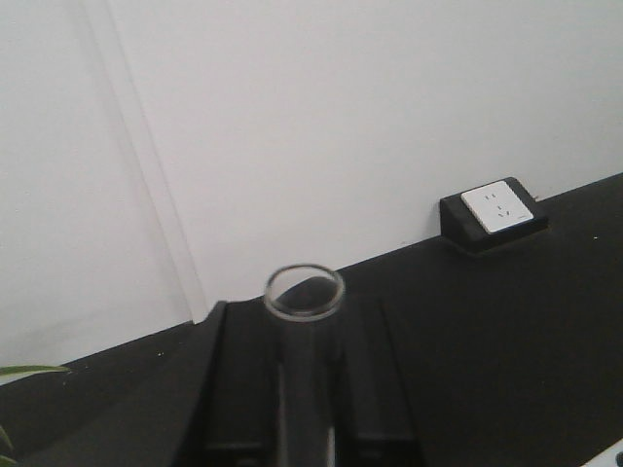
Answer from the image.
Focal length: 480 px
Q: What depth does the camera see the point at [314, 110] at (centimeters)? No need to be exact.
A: About 70 cm
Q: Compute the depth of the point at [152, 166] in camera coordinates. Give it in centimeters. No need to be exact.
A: About 65 cm
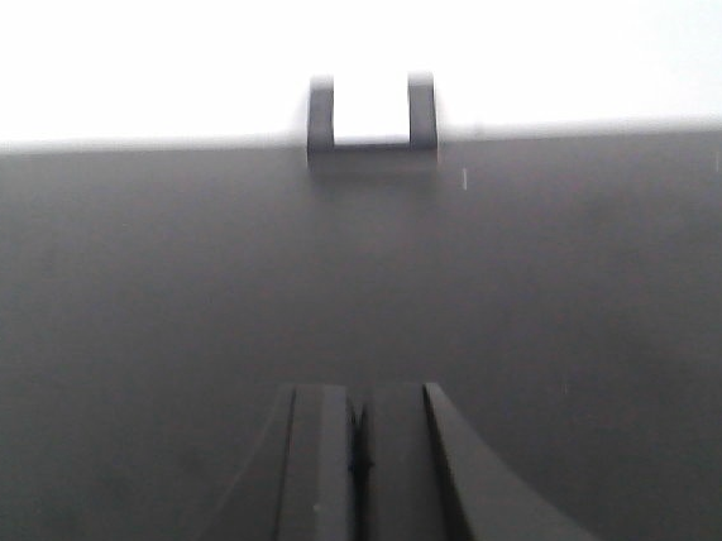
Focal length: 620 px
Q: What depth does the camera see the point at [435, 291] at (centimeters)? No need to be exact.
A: About 46 cm
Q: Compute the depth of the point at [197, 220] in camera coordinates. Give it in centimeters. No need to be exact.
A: About 59 cm
